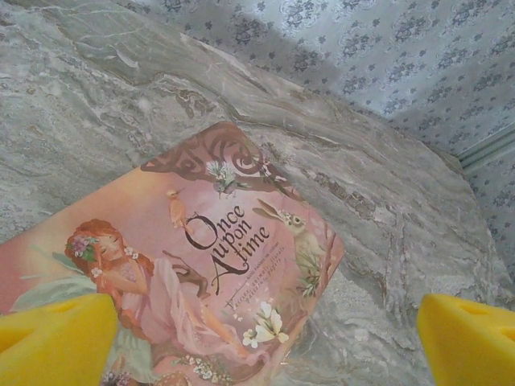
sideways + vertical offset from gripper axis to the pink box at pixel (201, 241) left 4.8 centimeters; down 6.4 centimeters
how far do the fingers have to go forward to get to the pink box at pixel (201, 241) approximately 13.0 centimeters
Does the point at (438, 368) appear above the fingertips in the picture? no
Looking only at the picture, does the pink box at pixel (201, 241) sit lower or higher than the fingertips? higher
